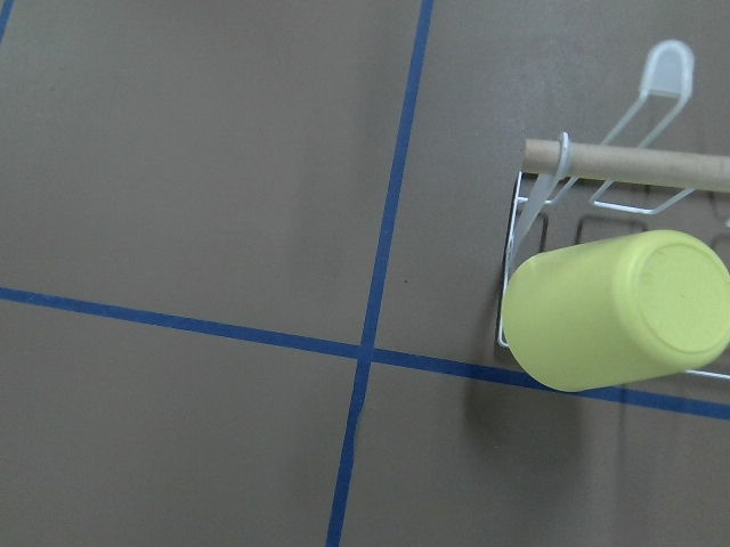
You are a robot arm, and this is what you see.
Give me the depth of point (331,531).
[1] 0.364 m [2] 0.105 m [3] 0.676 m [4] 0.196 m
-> 1
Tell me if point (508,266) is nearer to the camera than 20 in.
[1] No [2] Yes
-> 2
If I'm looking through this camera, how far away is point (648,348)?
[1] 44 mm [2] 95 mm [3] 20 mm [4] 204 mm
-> 4
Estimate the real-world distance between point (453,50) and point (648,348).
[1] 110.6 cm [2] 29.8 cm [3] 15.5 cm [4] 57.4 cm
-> 2
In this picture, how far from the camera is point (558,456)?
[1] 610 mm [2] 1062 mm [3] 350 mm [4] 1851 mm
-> 3
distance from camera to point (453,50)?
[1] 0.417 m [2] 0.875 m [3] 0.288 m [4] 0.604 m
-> 1
